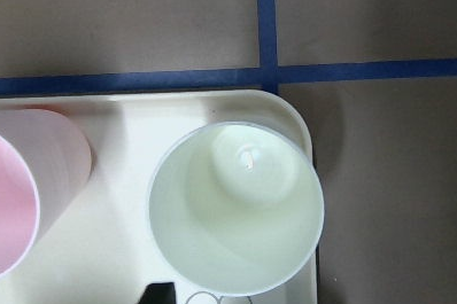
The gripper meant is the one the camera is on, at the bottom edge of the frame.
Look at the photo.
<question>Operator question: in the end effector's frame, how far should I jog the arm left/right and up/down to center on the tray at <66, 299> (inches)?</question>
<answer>Left 6.2in, down 3.2in.</answer>
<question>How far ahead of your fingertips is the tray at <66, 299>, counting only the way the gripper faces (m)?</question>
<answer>0.152m.</answer>
